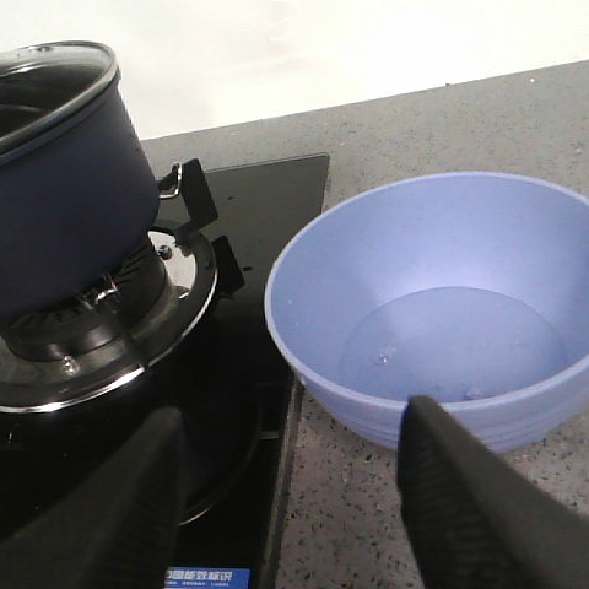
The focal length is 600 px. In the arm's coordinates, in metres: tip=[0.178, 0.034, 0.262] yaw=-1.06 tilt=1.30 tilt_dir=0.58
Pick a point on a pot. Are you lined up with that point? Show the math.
Pot: at (27, 189)
Where the gripper would land if it went straight down: below the picture
Error right in the picture ≈ -0.118 m
Error up in the picture ≈ 0.165 m
Picture right, in the arm's axes = (cos(yaw), sin(yaw)) = (cos(-1.06), sin(-1.06)) = (0.489, -0.872)
Picture up, in the arm's axes = (-sin(yaw), cos(yaw)) = (0.872, 0.489)
Move = error right × picture right + error up × picture up = -0.118 × (0.489, -0.872) + 0.165 × (0.872, 0.489) = (0.086, 0.184) m
New position = tip + move = (0.178, 0.034) + (0.086, 0.184) = (0.264, 0.218) m
Distance to move = √(0.086² + 0.184²) = 0.203 m
Lined up (within 0.02 m)? 0.203 ≥ 0.02, so no
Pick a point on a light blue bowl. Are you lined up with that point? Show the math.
Light blue bowl: at (480, 291)
Where the gripper would land if it went straight down: below the picture
Error right in the picture ≈ 0.073 m
Error up in the picture ≈ 0.178 m
Picture right, in the arm's axes = (cos(yaw), sin(yaw)) = (cos(-1.06), sin(-1.06)) = (0.489, -0.872)
Picture up, in the arm's axes = (-sin(yaw), cos(yaw)) = (0.872, 0.489)
Move = error right × picture right + error up × picture up = 0.073 × (0.489, -0.872) + 0.178 × (0.872, 0.489) = (0.191, 0.023) m
New position = tip + move = (0.178, 0.034) + (0.191, 0.023) = (0.369, 0.057) m
Distance to move = √(0.191² + 0.023²) = 0.192 m
Lined up (within 0.02 m)? 0.192 ≥ 0.02, so no
